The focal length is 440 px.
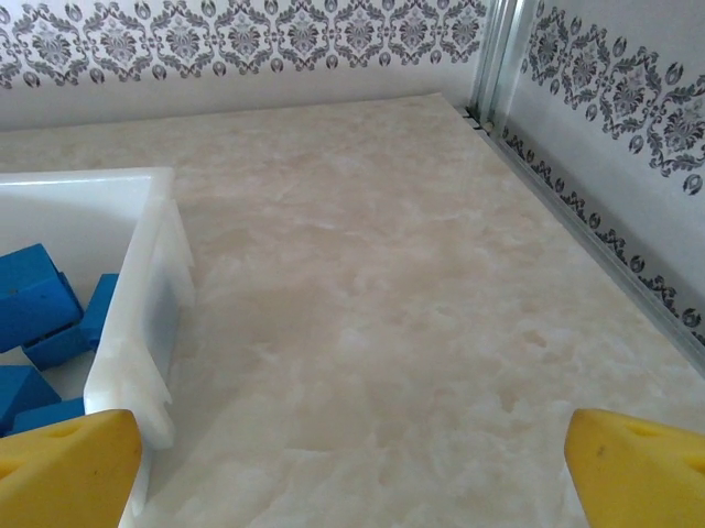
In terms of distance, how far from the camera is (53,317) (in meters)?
0.216

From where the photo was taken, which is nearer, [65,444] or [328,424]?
[65,444]

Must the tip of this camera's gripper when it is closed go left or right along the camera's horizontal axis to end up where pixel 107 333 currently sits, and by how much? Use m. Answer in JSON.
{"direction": "left", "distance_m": 0.091}

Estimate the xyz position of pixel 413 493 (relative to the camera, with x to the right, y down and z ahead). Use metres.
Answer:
(0.028, 0.102, 0.196)

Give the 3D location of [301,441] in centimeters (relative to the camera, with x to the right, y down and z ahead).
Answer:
(-2.5, 8.5, 21.2)

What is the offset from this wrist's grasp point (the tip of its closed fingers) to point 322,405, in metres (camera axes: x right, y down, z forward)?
(-0.017, 0.036, 0.133)

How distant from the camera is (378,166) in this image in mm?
396

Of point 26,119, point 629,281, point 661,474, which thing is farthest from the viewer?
point 26,119

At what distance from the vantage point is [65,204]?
0.239 meters

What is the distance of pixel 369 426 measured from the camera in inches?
8.59

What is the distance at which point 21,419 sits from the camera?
0.589 feet

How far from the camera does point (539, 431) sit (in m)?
0.218

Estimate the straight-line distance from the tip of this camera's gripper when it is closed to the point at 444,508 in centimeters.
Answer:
12.8

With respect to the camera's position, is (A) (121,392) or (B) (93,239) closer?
(A) (121,392)

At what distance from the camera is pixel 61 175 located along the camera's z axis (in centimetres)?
23.4

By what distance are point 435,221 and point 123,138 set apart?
1.036 feet

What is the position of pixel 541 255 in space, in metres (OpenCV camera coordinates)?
(0.137, -0.009, 0.314)

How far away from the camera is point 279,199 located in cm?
35.6

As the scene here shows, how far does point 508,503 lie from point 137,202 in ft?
0.807

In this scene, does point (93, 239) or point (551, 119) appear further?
point (551, 119)

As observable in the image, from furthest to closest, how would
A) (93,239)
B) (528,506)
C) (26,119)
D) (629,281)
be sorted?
(26,119) → (629,281) → (93,239) → (528,506)

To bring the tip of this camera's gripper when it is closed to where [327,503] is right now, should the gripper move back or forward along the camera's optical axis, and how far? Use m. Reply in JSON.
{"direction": "forward", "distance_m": 0.099}

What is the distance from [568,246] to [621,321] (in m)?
0.072

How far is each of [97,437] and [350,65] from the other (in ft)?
1.561

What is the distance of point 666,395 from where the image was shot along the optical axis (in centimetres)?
23.4

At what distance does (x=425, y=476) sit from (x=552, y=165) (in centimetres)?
36.9

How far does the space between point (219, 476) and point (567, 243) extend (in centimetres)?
28.0
